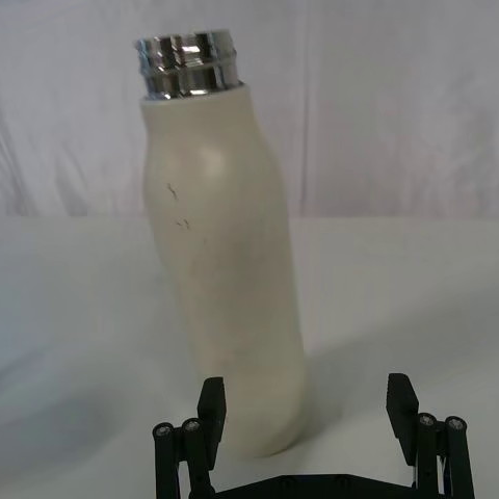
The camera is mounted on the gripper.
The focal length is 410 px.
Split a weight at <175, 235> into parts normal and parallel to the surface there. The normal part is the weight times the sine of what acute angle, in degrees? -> 2
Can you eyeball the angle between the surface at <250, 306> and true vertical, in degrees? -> 1
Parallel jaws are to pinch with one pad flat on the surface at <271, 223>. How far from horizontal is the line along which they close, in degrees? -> 1
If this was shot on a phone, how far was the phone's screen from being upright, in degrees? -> 27
